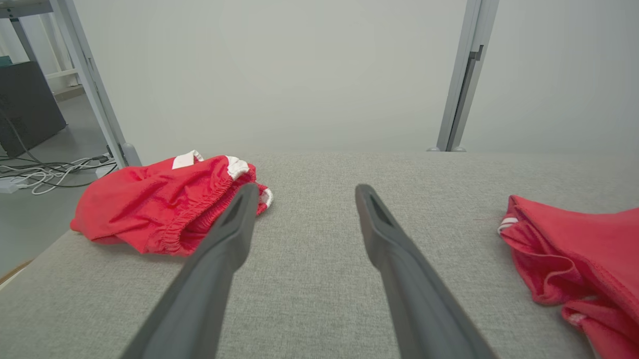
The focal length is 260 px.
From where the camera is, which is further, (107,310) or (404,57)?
(404,57)

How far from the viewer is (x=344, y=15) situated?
576 millimetres

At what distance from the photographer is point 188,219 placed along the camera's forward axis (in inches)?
9.19

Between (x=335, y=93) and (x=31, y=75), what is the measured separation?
1838 mm

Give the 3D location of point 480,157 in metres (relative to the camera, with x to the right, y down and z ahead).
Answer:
(0.256, -0.035, 0.406)

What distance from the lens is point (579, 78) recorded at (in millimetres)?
594

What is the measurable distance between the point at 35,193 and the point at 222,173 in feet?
4.488

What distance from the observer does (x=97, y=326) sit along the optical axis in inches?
7.49

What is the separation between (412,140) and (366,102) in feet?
0.568

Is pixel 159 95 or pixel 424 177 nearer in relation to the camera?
pixel 424 177

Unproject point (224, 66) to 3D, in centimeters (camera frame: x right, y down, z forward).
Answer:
(-25.4, -30.0, 66.0)

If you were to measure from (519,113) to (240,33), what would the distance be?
741mm

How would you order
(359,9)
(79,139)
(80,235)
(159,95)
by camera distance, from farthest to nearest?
(79,139) > (159,95) > (359,9) > (80,235)

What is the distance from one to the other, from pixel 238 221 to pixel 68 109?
2.968m

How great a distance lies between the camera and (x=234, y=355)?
17.2 cm

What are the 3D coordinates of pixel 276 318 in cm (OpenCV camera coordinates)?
(-3.3, 10.5, 19.2)

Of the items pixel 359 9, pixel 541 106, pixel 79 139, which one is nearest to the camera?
pixel 359 9

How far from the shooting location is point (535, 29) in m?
0.554

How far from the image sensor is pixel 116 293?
21.4 cm

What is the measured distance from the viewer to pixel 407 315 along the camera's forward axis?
0.062 meters

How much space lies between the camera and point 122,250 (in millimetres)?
257

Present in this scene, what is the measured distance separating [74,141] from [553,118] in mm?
2240

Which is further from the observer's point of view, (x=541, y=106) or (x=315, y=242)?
(x=541, y=106)
